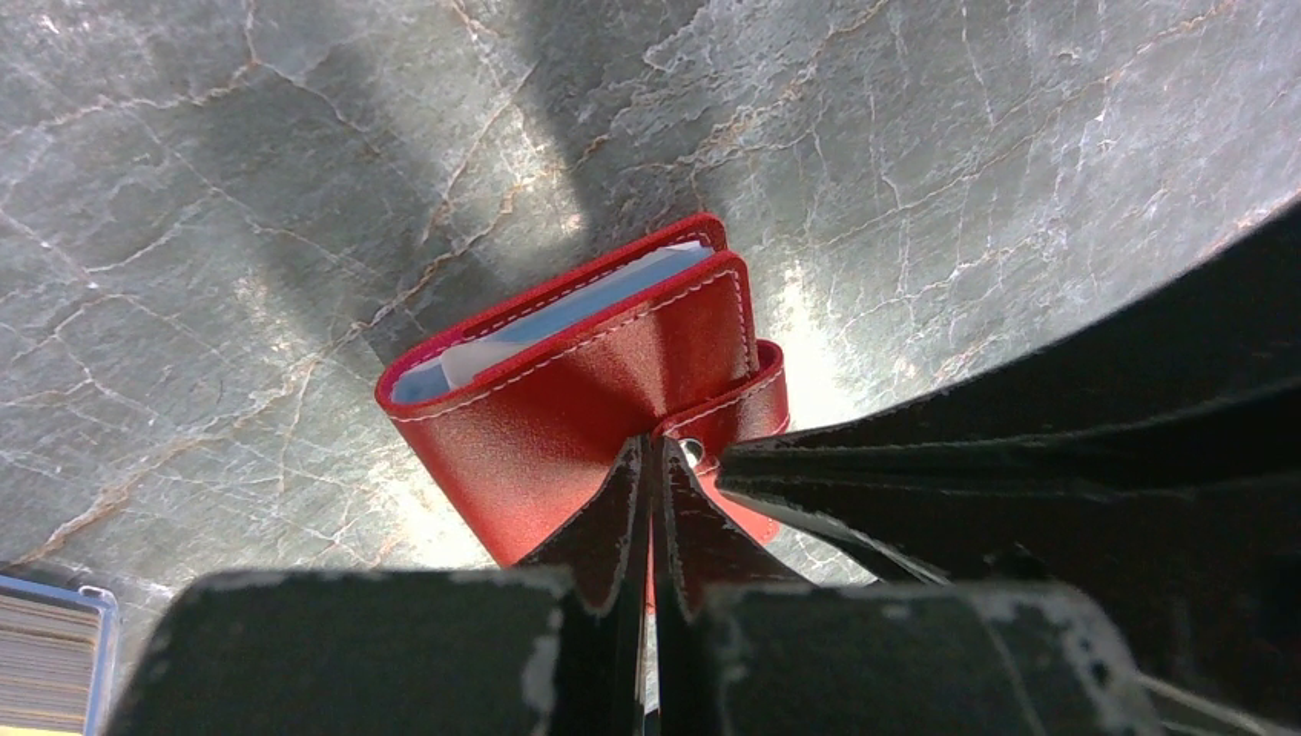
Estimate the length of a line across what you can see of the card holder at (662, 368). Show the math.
Real size ≈ 8.2 cm
Edges: (455, 505), (780, 353)
Size in the image = √((780 - 455)² + (505 - 353)²) = 359 px
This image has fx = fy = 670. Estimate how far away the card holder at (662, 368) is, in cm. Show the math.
Depth = focal length × real size / size in the image = 670 × 8.2 / 359 = 15.3 cm
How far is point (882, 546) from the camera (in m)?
0.107
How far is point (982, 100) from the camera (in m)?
0.158
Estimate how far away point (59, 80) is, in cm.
8.5
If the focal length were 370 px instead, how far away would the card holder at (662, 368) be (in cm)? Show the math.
Depth = focal length × real size / size in the image = 370 × 8.2 / 359 = 8.5 cm
